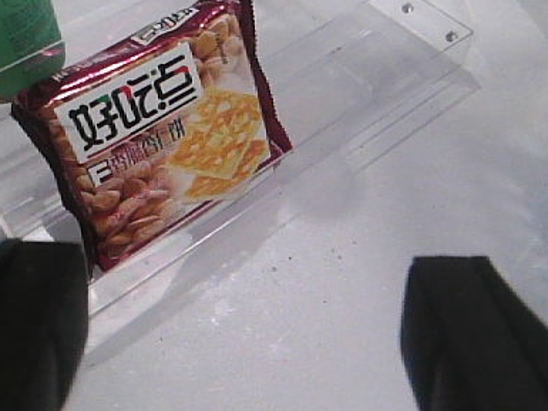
Operator: Width of the maroon-edged cracker packet near (155, 130) greater than 9.6 cm?
Robot: Yes.
Operator: Quick one: depth of the maroon-edged cracker packet near (155, 130)? Reply in plain English.
Robot: The depth of the maroon-edged cracker packet near (155, 130) is 38.2 cm.
